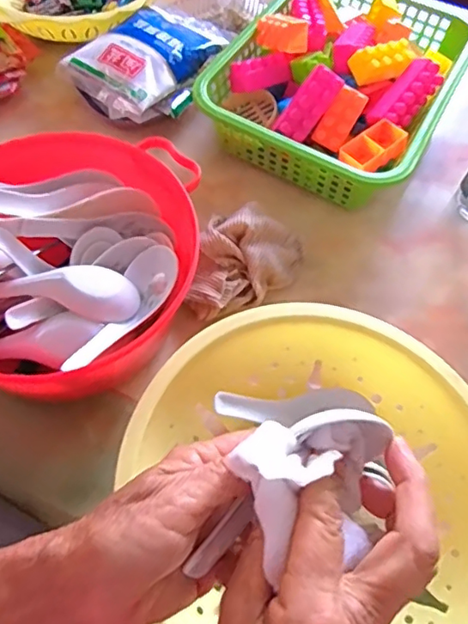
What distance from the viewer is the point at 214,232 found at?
48.7 cm

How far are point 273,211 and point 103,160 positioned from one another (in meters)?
0.178

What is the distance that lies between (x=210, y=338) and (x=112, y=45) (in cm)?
35.3

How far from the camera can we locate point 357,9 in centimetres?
64.6

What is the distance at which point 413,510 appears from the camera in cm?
25.8

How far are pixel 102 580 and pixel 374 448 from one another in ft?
0.465

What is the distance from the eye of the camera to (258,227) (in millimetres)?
490

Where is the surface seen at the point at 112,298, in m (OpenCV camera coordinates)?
(-0.091, -0.011, 0.418)

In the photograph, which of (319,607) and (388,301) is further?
(388,301)

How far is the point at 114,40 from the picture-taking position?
568 mm

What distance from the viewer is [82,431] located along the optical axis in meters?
0.445

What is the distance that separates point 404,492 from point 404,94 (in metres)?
0.405

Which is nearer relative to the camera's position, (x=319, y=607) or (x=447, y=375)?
(x=319, y=607)

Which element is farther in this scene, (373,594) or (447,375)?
(447,375)

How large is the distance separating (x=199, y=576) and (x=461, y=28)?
0.615 metres

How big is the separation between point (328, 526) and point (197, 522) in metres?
0.060

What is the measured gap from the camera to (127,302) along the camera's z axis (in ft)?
1.388

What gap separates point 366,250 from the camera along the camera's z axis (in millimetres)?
551

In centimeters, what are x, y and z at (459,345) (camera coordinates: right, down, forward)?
(19.5, 2.7, 50.2)

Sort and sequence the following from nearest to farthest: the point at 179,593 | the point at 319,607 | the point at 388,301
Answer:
1. the point at 319,607
2. the point at 179,593
3. the point at 388,301

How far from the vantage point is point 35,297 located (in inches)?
16.39

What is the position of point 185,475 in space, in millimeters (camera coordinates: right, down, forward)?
(-24, 77, 282)

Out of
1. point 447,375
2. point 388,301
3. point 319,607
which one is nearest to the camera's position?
point 319,607
